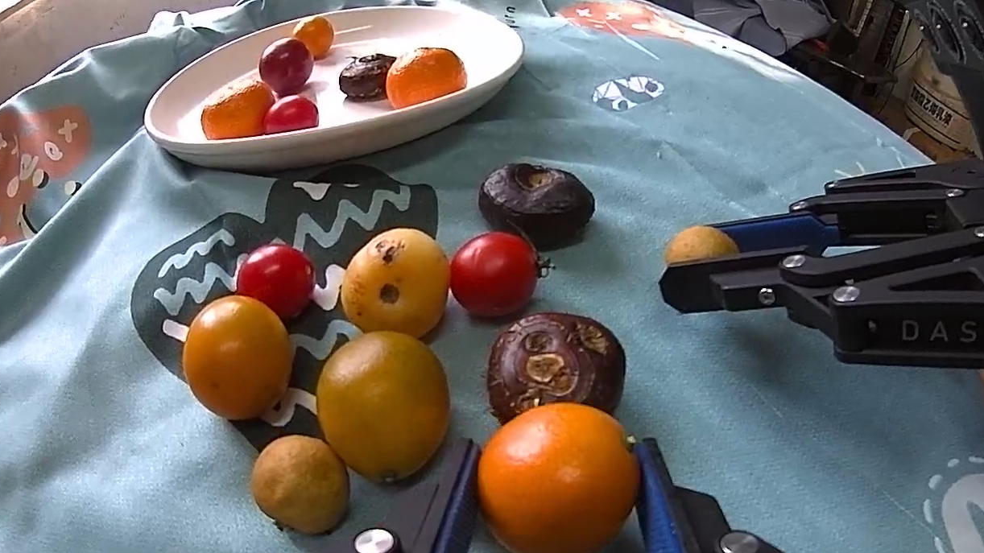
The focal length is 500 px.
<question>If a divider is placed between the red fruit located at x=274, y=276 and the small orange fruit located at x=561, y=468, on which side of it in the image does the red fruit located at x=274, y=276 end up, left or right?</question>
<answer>left</answer>
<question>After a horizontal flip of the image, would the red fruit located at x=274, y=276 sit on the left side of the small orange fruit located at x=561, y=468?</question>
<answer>no</answer>
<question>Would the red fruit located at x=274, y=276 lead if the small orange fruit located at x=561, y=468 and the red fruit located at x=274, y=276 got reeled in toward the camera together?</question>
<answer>no</answer>
